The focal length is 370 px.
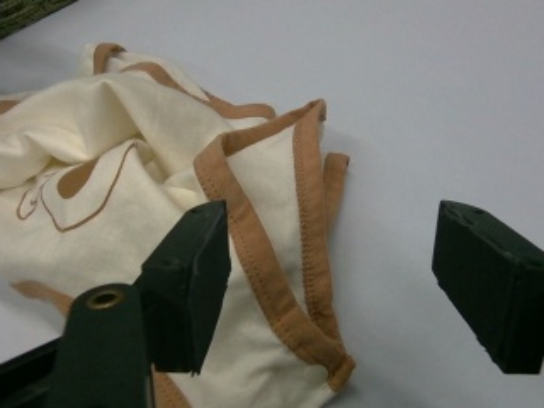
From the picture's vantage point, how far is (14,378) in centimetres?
5.8

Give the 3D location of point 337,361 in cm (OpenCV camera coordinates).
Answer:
(2.5, 6.0, 13.9)

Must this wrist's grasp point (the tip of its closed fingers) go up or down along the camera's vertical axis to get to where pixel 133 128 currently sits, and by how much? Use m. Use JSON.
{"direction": "up", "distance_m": 0.044}

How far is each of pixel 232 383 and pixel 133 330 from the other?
95 mm

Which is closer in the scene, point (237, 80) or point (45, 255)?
point (45, 255)

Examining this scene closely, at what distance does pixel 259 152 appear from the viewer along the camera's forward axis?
16.9cm

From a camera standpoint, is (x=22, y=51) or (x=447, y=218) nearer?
(x=447, y=218)

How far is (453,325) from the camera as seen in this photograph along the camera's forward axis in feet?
0.467

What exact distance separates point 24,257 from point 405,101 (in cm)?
21.5

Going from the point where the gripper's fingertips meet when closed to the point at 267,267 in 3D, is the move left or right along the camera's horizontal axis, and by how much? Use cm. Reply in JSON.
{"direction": "left", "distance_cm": 1.9}

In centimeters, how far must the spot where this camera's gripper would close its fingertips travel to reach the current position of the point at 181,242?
4.9

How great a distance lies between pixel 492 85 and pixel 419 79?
0.044m

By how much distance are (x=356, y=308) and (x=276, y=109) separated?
0.441 feet

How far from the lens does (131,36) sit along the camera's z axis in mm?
312

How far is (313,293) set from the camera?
0.153 meters

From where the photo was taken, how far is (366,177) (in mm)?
191

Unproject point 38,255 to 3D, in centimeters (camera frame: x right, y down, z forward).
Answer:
(-10.2, 2.3, 16.9)

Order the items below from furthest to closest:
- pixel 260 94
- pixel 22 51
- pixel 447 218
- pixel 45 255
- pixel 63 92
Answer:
pixel 22 51
pixel 260 94
pixel 63 92
pixel 45 255
pixel 447 218

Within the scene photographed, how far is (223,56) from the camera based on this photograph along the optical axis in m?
0.275

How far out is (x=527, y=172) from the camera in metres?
0.177

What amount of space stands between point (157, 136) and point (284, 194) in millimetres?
68

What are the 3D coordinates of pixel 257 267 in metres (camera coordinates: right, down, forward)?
(-0.005, 0.024, 0.137)

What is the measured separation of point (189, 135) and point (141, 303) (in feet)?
0.425

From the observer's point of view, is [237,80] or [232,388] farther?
[237,80]

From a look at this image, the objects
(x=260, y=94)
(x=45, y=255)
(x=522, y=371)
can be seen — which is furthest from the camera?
(x=260, y=94)

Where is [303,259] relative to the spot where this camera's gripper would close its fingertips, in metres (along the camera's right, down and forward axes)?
(-0.004, 0.017, 0.044)

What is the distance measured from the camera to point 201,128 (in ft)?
0.613
